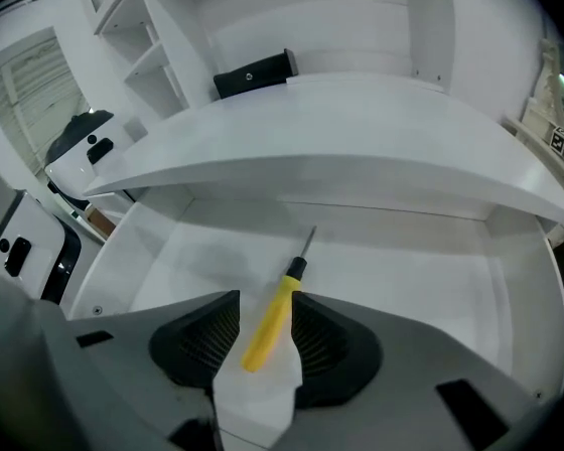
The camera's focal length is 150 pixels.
<question>Tell me which of pixel (347, 226) and pixel (317, 280) sits nearer to the lens.</question>
<answer>pixel (317, 280)</answer>
<question>Do you think pixel (379, 263) or pixel (307, 223) is closer to the camera?</question>
<answer>pixel (379, 263)</answer>
<question>What's the camera's distance to pixel (200, 98)?</question>
<answer>roughly 0.346m</answer>
<question>Which of pixel (324, 161) and pixel (248, 230) is at the front, depth-wise?</question>
<answer>pixel (324, 161)</answer>
<question>Estimate the distance that separates pixel (317, 280) and pixel (307, 223).</question>
<answer>roughly 0.069m</answer>
